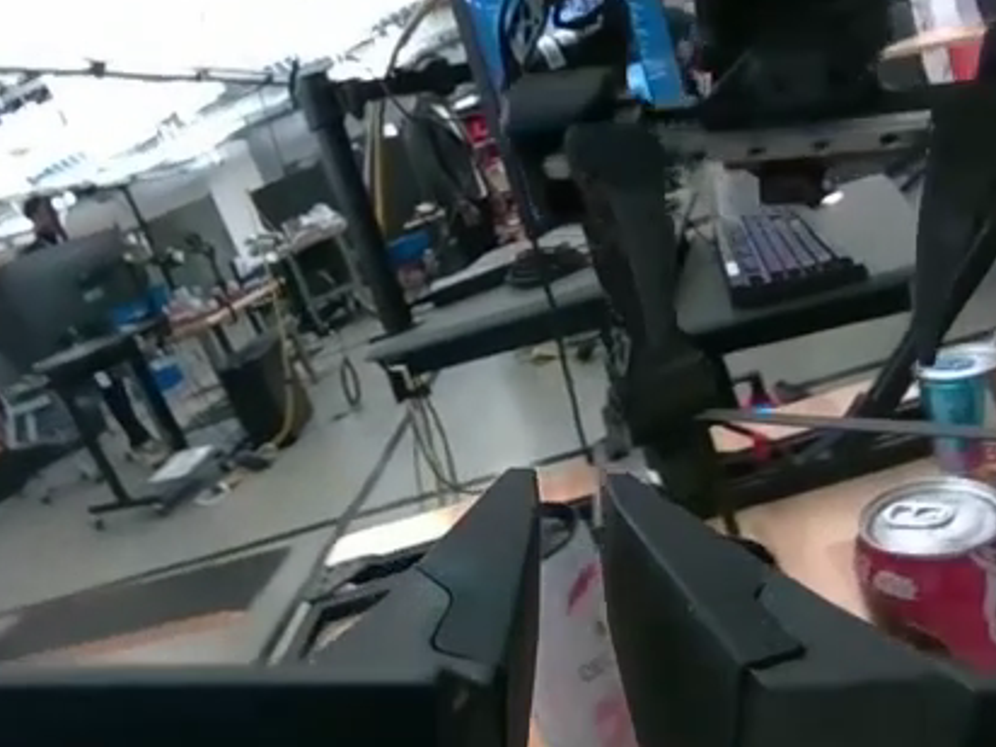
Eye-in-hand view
Camera view: the red cola can at pixel (x=944, y=557) left or right of the gripper?
1. right
2. left
Answer:
1. right
Along the approach vector, what's the offset from the TCP to the red cola can at pixel (x=944, y=557)?
1. 0.66 m
2. 0.07 m
3. 0.15 m
4. 0.31 m
Answer:
3. 0.15 m
